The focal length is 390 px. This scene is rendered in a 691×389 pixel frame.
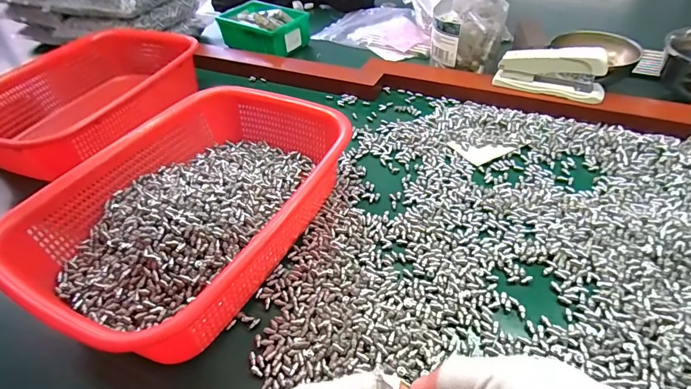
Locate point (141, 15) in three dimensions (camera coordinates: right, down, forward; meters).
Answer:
(-0.338, -0.295, 0.643)

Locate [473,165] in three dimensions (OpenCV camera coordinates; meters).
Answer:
(0.142, -0.032, 0.432)

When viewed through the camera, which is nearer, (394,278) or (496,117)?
(394,278)

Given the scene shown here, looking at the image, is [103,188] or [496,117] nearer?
[103,188]

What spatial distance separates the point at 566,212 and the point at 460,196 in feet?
0.318

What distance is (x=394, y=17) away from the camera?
2.419ft

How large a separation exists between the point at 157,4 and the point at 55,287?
1.781 ft

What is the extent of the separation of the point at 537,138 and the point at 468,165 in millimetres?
95

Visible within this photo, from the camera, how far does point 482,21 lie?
0.547 meters

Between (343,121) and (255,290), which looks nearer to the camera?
(255,290)

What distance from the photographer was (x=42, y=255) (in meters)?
0.325

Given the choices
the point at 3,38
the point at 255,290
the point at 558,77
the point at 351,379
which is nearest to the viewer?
the point at 351,379

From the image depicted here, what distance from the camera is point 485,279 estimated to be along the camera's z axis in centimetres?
32.2

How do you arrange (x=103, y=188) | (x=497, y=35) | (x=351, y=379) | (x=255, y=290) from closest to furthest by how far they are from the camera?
(x=351, y=379) < (x=255, y=290) < (x=103, y=188) < (x=497, y=35)

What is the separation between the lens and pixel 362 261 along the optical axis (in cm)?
34.3

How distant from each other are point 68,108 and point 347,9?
1.798 feet

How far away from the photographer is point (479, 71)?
0.566 metres

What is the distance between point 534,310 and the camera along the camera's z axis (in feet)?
0.997

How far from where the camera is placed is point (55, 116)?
1.899ft

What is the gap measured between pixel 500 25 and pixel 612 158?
0.247 meters

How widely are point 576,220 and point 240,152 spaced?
359 millimetres

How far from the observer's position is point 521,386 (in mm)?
144

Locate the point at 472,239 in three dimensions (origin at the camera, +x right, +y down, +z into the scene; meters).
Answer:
(0.117, 0.041, 0.357)
